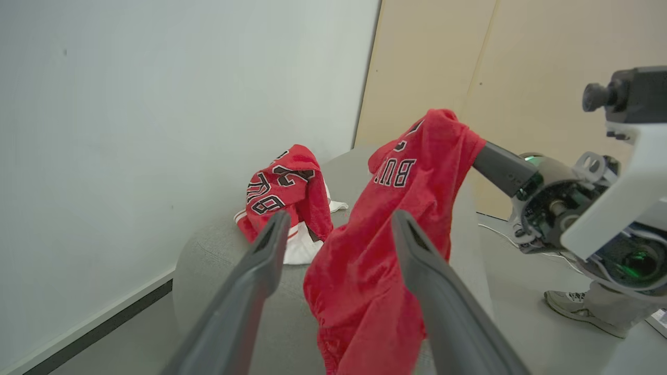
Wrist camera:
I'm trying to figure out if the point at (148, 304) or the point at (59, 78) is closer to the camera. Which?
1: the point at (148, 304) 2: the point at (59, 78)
2
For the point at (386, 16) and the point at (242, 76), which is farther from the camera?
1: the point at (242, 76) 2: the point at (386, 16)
2
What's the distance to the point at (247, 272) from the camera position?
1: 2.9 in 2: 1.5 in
1
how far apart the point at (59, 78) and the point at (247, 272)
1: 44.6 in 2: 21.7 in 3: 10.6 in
2
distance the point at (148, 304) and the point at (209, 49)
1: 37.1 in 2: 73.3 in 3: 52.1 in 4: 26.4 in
4
